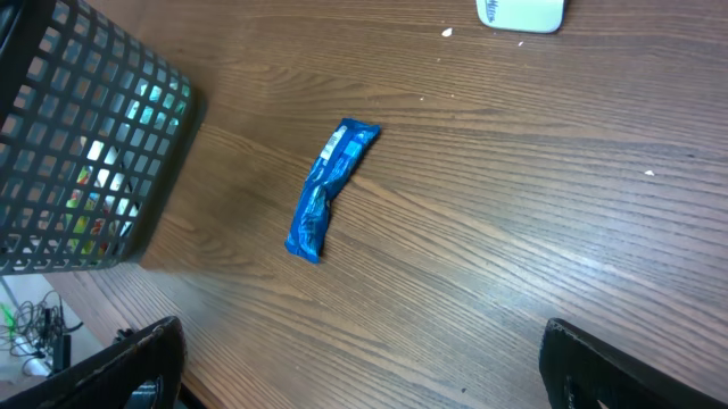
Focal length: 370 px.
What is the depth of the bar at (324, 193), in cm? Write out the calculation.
Physical span ≈ 18.6 cm
Edge pixels: (296, 254), (359, 121)
Span in pixels = √((359 - 296)² + (254 - 121)²) = 147 px
Distance from the camera = focal length · physical span / span in pixels = 370 · 18.6 / 147 = 46.8 cm
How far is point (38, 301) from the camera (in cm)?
257.5
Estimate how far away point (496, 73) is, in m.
0.412
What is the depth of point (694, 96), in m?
0.322
